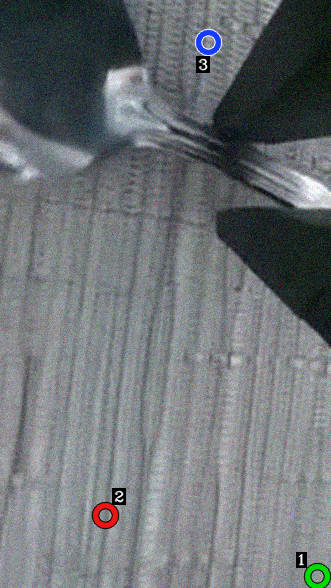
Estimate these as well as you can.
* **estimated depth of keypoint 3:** 11.2 centimetres
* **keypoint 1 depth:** 12.8 centimetres
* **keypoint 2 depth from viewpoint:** 10.9 centimetres
